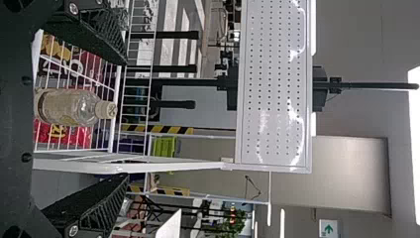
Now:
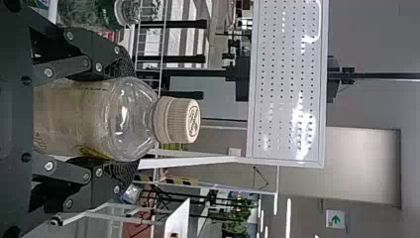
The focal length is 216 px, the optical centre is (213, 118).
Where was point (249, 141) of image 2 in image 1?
[237, 147]
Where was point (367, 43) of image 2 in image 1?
[354, 54]
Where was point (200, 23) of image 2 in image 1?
[192, 34]
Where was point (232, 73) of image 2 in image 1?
[223, 83]
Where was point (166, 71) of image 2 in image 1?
[159, 81]
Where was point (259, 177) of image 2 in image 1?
[251, 186]
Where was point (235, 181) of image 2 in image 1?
[227, 191]
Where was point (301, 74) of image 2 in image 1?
[288, 82]
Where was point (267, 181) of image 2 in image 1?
[260, 190]
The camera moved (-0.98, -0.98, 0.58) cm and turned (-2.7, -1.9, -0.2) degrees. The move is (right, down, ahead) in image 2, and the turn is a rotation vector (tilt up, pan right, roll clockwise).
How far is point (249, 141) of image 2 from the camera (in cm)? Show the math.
Same point in image 1: (237, 147)
Lens distortion: small
Corrected for the turn = (237, 147) rotated by (2.7, 1.9, 0.2) degrees = (244, 137)
Shift in x = 244 - 249 = -5 px, too small to triangulate
Depth ≈ 54.7 cm
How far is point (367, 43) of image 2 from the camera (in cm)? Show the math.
Same point in image 1: (354, 54)
Lens distortion: small
Corrected for the turn = (354, 54) rotated by (2.7, 1.9, 0.2) degrees = (367, 42)
Shift in y = 42 - 43 = -1 px, too small to triangulate
Depth ≈ 266.9 cm
